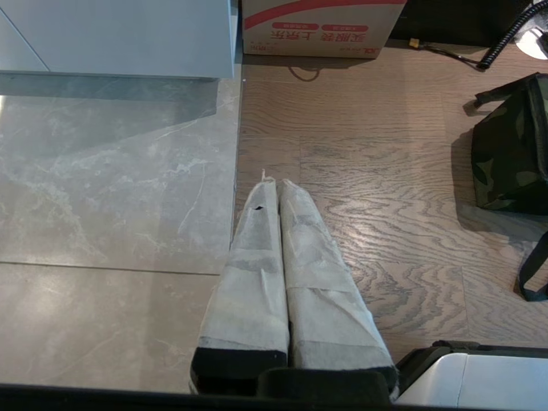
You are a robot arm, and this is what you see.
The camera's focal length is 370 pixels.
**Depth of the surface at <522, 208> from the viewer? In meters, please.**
Approx. 0.70 meters.

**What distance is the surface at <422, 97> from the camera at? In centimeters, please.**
Approx. 83 centimeters.

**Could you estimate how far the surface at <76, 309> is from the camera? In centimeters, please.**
Approx. 64 centimeters.

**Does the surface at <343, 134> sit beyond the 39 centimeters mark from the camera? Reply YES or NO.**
YES.

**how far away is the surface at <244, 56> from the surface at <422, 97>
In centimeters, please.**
Approx. 40 centimeters.

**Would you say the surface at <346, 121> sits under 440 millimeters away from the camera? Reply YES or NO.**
NO.

